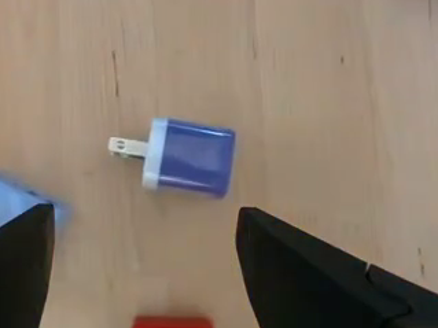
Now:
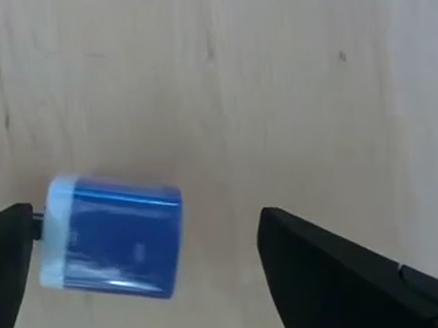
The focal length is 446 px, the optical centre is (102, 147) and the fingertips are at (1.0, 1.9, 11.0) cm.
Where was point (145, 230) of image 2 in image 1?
[212, 149]
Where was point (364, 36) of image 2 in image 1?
[356, 48]
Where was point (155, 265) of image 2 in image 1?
[217, 172]
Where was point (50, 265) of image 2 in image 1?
[150, 171]
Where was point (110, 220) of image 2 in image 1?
[190, 142]
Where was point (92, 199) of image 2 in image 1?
[179, 129]
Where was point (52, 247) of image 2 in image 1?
[152, 157]
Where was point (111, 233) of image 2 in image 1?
[190, 151]
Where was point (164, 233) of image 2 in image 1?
[223, 152]
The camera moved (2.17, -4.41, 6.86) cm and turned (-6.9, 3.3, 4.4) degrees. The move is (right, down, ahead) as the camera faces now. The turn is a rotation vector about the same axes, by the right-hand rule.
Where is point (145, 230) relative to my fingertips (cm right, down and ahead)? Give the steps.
Match in image 1: (212, 149)
Lens distortion: small
Without the rotation = (212, 149) rotated by (6.9, -3.3, -4.4) degrees = (184, 88)
Parallax in y = 88 - 230 = -142 px
Pixels from centre = 88 - 147 = -59 px
Depth = (focal length · move down - pixels from centre · move ahead) / parallax = (446 · (-4.41) - (-59) · 6.86) / (-142) = (-1966.86 - (-404.74)) / (-142) = -1562.12 / (-142) = 11.0 cm
Right of the camera = (x - centre x) · depth / focal length = (145 - 102) · 11.0 / 446 = 1.1 cm
Down from the camera = (y - centre y) · depth / focal length = (230 - 147) · 11.0 / 446 = 2.0 cm
From the fingertips = (right, down, depth) - fingertips = (1.1, 2.0, 11.0) - (1.0, 1.9, 11.0) = (0.1, 0.1, 0.0) cm
Is that point where the fingertips would close? yes
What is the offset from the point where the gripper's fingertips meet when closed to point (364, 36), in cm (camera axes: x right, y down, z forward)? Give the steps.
Match in image 1: (356, 48)
Lens distortion: small
Without the rotation = (356, 48) rotated by (6.9, -3.3, -4.4) degrees = (321, -25)
Parallax in y = -25 - 36 = -61 px
Pixels from centre = -25 - 147 = -172 px
Depth = (focal length · move down - pixels from centre · move ahead) / parallax = (446 · (-4.41) - (-172) · 6.86) / (-61) = (-1966.86 - (-1179.92)) / (-61) = -786.94 / (-61) = 12.9 cm
Right of the camera = (x - centre x) · depth / focal length = (364 - 102) · 12.9 / 446 = 7.6 cm
Down from the camera = (y - centre y) · depth / focal length = (36 - 147) · 12.9 / 446 = -3.2 cm
From the fingertips = (right, down, depth) - fingertips = (7.6, -3.2, 12.9) - (1.0, 1.9, 11.0) = (6.6, -5.1, 1.9) cm
Is that point where the fingertips would close? no
